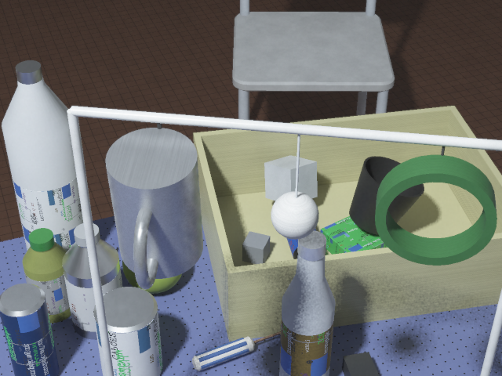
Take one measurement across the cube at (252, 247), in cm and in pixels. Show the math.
Real size ≈ 3.8 cm
Edge pixels: (242, 247), (269, 247)
Size in pixels = 269 - 242 = 27 px
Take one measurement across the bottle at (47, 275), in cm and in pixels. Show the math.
Real size ≈ 4.8 cm
Edge pixels: (25, 277), (63, 274)
Size in pixels = √((63 - 25)² + (277 - 274)²) = 38 px
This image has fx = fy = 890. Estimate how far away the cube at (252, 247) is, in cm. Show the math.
Depth = focal length × real size / size in pixels = 890 × 3.8 / 27 = 125.3 cm
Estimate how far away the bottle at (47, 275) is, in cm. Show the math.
Depth = focal length × real size / size in pixels = 890 × 4.8 / 38 = 112.4 cm
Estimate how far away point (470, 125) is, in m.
3.05
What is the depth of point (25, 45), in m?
3.48
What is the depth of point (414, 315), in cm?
117.6
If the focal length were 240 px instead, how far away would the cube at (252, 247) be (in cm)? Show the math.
Depth = focal length × real size / size in pixels = 240 × 3.8 / 27 = 33.8 cm
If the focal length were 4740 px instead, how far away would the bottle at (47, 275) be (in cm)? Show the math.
Depth = focal length × real size / size in pixels = 4740 × 4.8 / 38 = 598.7 cm
